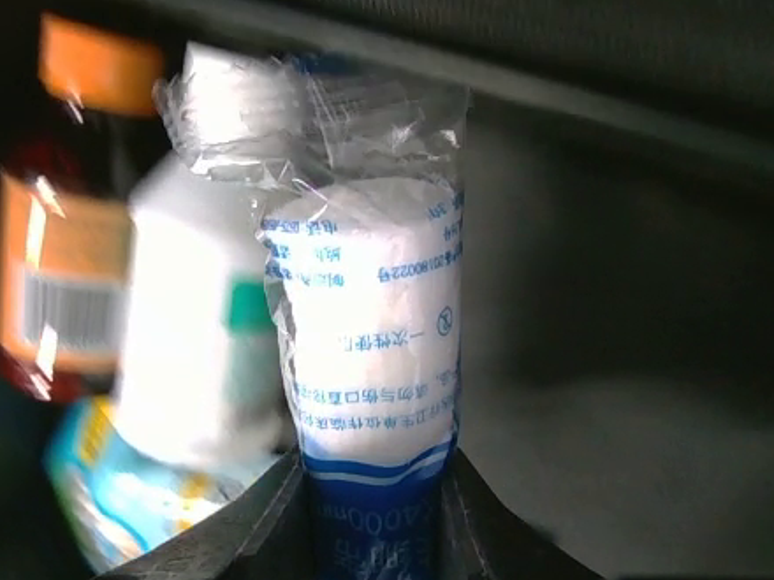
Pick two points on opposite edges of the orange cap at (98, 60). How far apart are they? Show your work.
True span ≈ 1.8 cm
Opposite edges: (85, 106), (107, 34)
Apparent span = √((107 − 85)² + (106 − 34)²) = 75 px
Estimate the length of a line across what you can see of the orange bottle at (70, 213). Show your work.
True span ≈ 9.9 cm
Opposite edges: (28, 395), (112, 33)
Apparent span = √((112 − 28)² + (395 − 33)²) = 372 px
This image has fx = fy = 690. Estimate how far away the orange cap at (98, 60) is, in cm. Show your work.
Distance = focal length × true span / apparent span = 690 × 1.8 / 75 = 16.6 cm
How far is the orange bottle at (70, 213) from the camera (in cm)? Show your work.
Distance = focal length × true span / apparent span = 690 × 9.9 / 372 = 18.4 cm
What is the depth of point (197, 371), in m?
0.171
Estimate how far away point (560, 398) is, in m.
0.179
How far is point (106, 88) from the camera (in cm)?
17.0
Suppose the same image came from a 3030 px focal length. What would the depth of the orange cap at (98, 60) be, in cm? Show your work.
Distance = focal length × true span / apparent span = 3030 × 1.8 / 75 = 72.7 cm
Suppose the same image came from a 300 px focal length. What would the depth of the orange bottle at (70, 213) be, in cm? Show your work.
Distance = focal length × true span / apparent span = 300 × 9.9 / 372 = 8.0 cm
